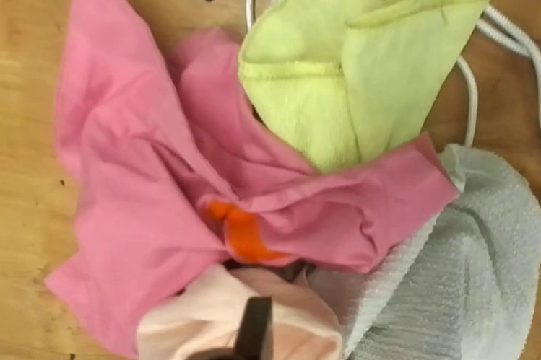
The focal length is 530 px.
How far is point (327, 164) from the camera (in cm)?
33.3
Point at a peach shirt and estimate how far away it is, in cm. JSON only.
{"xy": [307, 340], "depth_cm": 27.7}
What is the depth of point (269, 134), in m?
0.331
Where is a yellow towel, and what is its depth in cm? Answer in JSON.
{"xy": [298, 87], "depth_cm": 32.0}
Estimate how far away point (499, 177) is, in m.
0.331
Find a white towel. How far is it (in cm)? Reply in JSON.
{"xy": [465, 289], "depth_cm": 30.9}
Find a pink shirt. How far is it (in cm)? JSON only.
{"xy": [126, 210], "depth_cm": 32.2}
